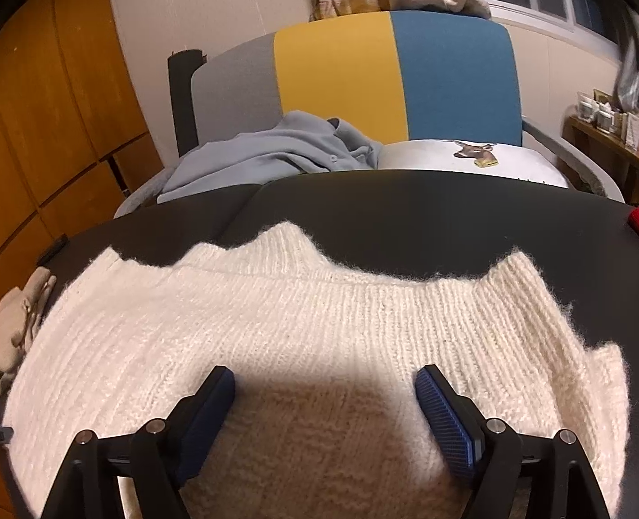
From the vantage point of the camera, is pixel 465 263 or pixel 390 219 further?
pixel 390 219

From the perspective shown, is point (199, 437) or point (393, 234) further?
point (393, 234)

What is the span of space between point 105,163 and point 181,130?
15.61 inches

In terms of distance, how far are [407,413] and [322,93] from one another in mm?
842

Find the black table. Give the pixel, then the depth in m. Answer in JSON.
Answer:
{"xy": [414, 212], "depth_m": 0.250}

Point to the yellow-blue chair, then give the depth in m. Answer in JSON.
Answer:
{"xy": [392, 77], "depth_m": 0.649}

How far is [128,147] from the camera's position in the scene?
1.053 metres

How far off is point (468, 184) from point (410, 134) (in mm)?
529

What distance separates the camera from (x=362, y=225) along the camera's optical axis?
247mm

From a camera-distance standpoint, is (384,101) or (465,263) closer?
(465,263)

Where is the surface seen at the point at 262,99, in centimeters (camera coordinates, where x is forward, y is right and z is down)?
(78.3, -18.3, -52.8)

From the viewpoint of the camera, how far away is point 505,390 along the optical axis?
9.4cm

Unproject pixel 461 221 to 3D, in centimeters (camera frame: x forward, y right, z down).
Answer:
(22.6, 12.6, -3.7)

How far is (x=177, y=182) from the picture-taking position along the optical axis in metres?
0.721

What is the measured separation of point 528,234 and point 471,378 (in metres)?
0.169

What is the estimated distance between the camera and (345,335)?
0.460ft

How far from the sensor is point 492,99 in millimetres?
592

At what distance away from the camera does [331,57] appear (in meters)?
0.665

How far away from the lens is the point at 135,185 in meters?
1.118
